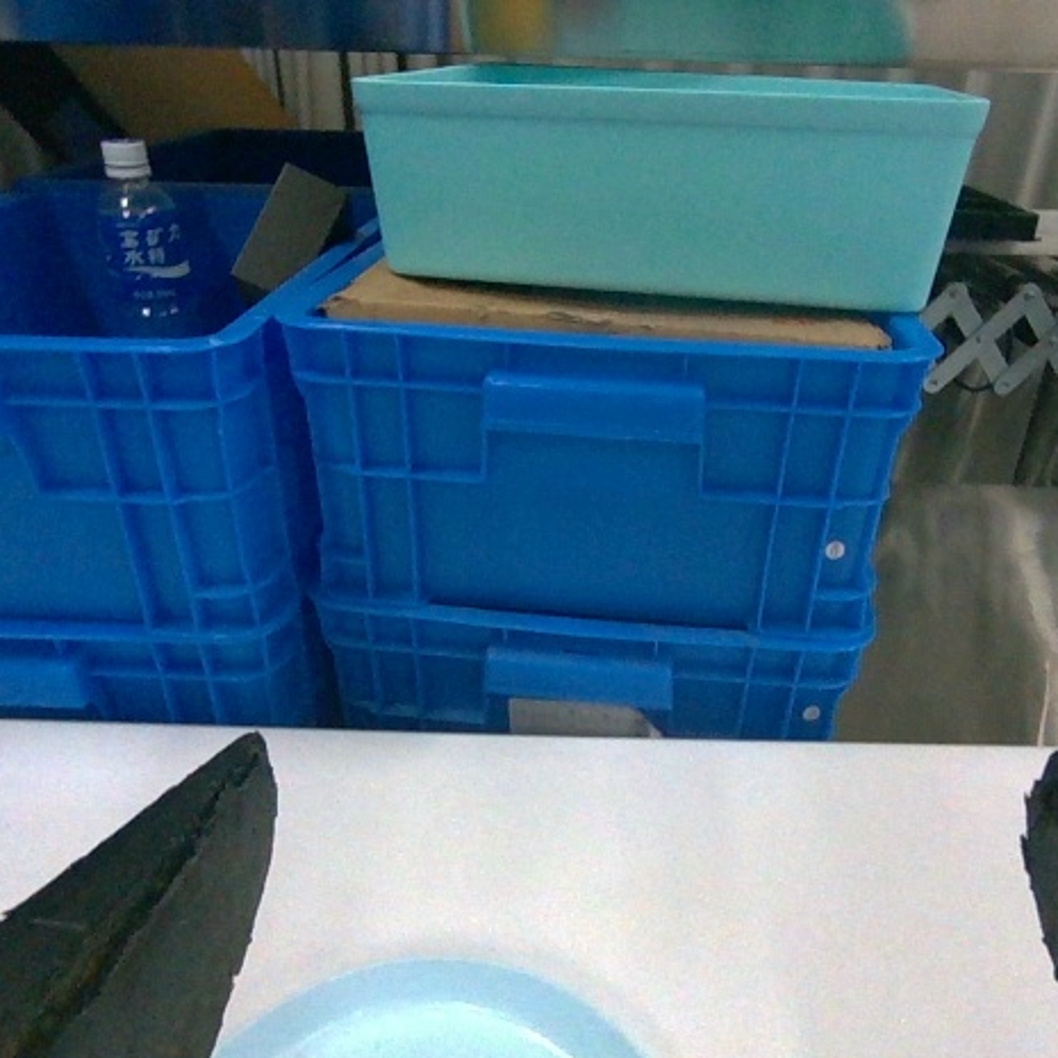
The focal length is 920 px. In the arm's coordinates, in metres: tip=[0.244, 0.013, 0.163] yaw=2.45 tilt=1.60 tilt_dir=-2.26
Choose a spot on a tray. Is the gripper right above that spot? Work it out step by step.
Tray: pixel (431, 1038)
Where the gripper would land: below the picture
Offset right in the picture ≈ -0.060 m
Offset up in the picture ≈ 0.136 m
Picture right, in the arm's axes = (cos(yaw), sin(yaw)) = (cos(2.45), sin(2.45)) = (-0.770, 0.638)
Picture up, in the arm's axes = (-sin(yaw), cos(yaw)) = (-0.638, -0.770)
Move = offset right × picture right + offset up × picture up = -0.060 × (-0.770, 0.638) + 0.136 × (-0.638, -0.770) = (-0.041, -0.143) m
New position = tip + move = (0.244, 0.013) + (-0.041, -0.143) = (0.203, -0.130) m
Length of the move = √((-0.041)² + (-0.143)²) = 0.149 m
Lined up (within 0.02 m)? 0.149 ≥ 0.02, so no
